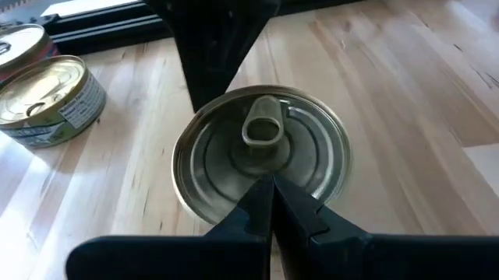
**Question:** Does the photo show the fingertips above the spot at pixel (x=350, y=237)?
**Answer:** Yes.

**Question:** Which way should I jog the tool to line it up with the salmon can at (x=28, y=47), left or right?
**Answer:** Left.

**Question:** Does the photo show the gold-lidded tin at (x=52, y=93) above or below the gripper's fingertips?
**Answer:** Above.

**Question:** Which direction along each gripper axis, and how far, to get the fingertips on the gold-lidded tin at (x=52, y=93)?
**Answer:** Left: 16.7 centimeters / up: 2.4 centimeters / forward: 10.0 centimeters.

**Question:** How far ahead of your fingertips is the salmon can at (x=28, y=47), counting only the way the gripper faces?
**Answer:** 14.6 centimeters.

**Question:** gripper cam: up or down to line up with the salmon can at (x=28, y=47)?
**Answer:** Up.

